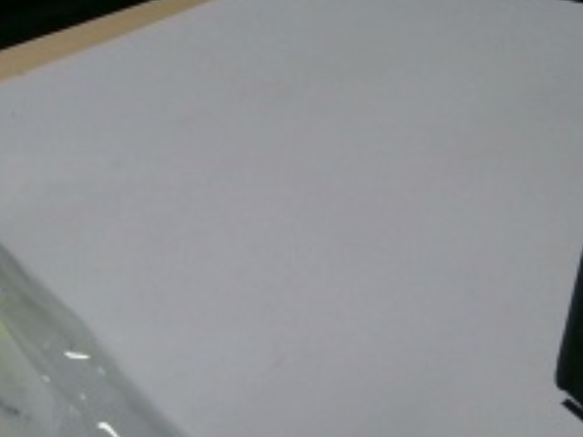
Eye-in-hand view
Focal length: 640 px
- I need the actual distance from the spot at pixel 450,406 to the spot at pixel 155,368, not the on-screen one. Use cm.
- 10.7 cm
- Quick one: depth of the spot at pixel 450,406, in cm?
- 22.8 cm
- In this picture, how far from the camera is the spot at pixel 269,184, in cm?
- 33.2 cm
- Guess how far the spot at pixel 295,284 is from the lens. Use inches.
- 10.7 in
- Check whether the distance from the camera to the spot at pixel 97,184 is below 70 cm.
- Yes
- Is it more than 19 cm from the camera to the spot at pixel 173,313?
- Yes
